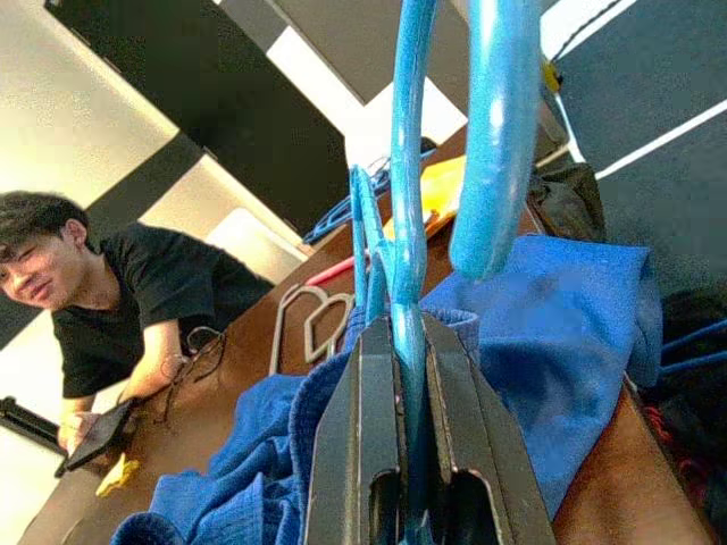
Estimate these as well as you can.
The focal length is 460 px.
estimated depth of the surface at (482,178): 6 cm
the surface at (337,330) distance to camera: 42 cm
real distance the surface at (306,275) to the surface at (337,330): 24 cm
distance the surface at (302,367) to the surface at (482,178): 40 cm
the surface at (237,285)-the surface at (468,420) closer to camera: the surface at (468,420)
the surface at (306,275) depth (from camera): 65 cm
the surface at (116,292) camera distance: 99 cm
